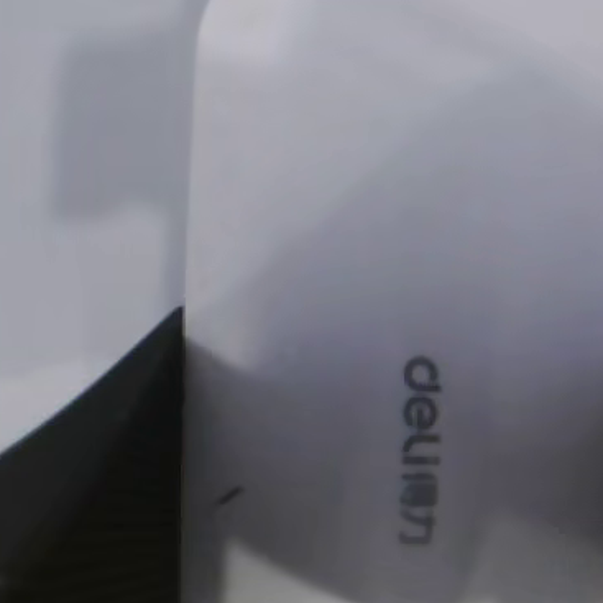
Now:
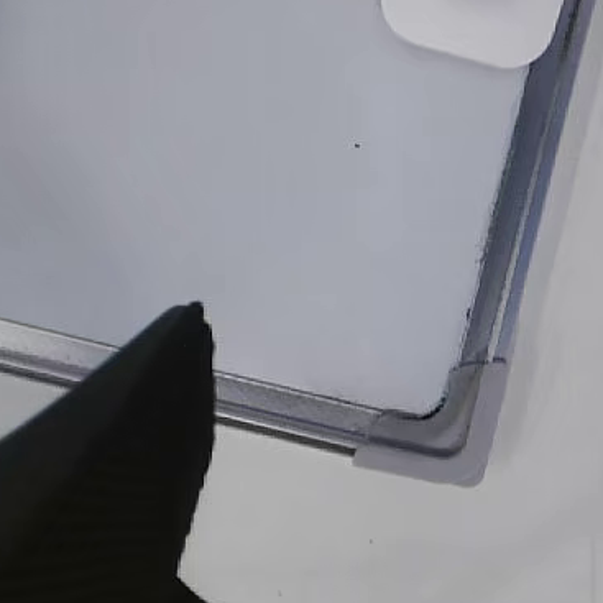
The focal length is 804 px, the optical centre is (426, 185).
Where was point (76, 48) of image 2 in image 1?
out of view
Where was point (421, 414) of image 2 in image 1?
out of view
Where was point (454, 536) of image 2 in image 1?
out of view
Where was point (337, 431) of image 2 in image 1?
out of view
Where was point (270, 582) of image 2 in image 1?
out of view
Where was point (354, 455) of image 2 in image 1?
out of view
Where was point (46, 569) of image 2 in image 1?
on the gripper
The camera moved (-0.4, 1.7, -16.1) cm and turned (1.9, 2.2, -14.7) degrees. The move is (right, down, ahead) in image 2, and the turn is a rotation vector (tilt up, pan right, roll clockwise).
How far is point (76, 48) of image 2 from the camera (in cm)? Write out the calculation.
Match in image 1: out of view, so can't triangulate
Estimated depth ≈ 30.7 cm
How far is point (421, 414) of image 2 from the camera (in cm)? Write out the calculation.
Match in image 1: out of view, so can't triangulate
Estimated depth ≈ 30.4 cm
